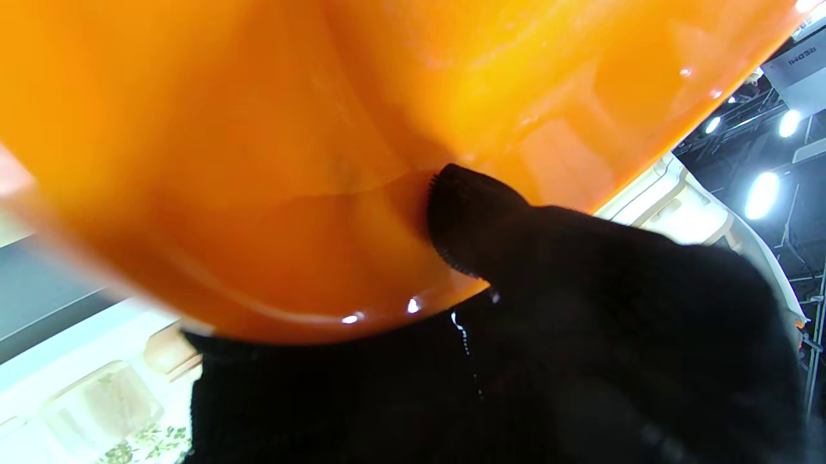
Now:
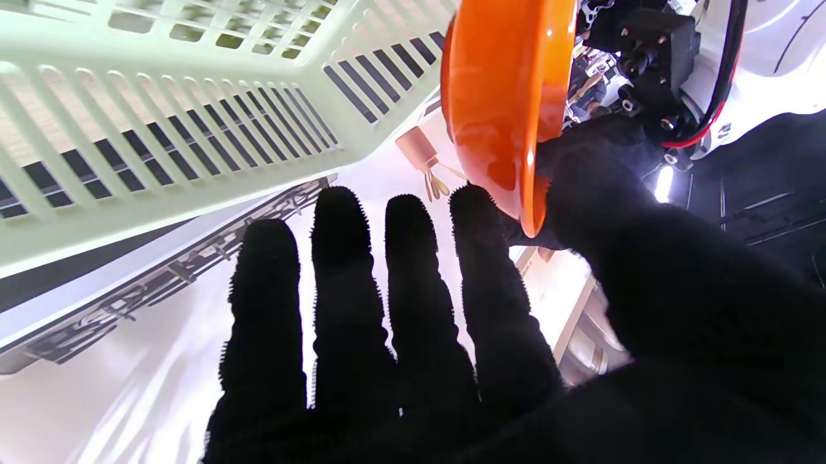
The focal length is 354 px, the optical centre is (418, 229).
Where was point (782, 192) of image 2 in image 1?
out of view
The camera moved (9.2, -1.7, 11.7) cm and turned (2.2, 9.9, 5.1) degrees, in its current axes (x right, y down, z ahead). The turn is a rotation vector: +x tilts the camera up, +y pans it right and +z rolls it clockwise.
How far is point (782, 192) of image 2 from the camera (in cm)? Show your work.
Match in image 1: out of view, so can't triangulate
Depth by eye ~ 282.5 cm
